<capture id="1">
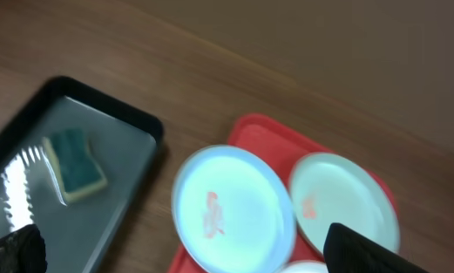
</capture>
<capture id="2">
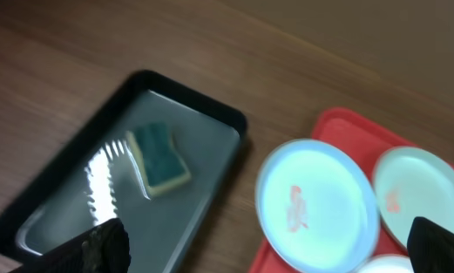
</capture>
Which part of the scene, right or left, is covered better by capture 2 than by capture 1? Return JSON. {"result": "left"}
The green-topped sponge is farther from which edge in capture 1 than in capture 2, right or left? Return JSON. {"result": "right"}
